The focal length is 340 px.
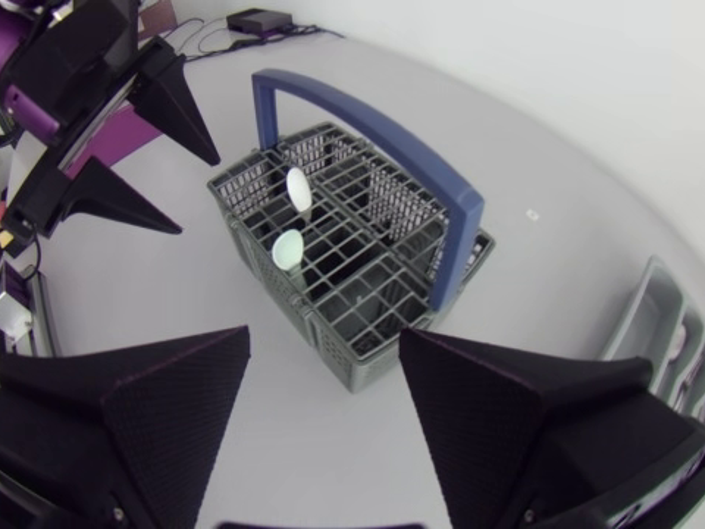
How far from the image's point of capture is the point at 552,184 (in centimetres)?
47.0

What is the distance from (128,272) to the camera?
1.195 ft

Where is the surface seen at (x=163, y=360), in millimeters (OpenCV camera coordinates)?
(-41, 22, 62)

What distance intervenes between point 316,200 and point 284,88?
0.312ft

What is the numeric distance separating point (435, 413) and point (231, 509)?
264mm

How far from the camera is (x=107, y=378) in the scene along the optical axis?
0.152 feet

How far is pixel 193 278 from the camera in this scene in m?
0.36

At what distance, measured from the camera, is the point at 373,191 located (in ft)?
0.93

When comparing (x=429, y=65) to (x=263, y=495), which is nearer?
(x=263, y=495)

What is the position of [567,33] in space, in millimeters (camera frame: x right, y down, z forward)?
(403, -407, 400)

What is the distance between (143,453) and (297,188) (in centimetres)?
21.8

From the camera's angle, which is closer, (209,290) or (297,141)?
(297,141)

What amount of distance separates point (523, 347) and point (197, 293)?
371mm

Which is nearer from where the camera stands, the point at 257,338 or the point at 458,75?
the point at 257,338

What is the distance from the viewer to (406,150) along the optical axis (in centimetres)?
16.0

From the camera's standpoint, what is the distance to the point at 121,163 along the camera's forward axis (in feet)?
1.61

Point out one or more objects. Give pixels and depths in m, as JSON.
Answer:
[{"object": "basket", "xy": [357, 250], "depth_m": 0.252}, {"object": "spoons", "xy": [287, 250], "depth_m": 0.219}]

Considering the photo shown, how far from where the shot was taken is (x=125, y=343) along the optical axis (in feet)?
1.03
